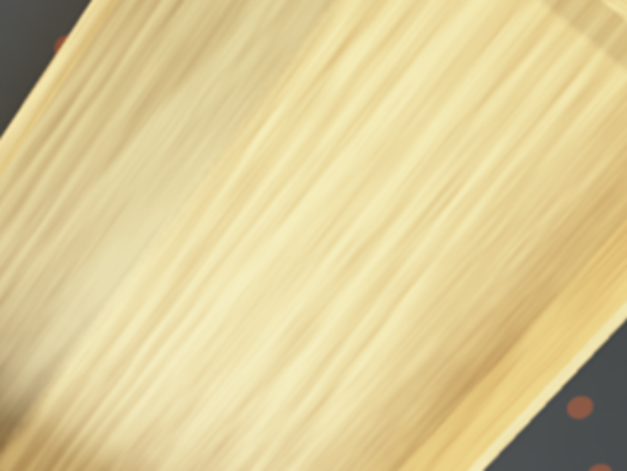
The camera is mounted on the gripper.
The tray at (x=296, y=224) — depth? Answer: Approx. 16.9 centimetres
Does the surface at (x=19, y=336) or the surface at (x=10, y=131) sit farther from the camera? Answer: The surface at (x=19, y=336)
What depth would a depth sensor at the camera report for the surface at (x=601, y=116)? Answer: Approx. 16.6 centimetres
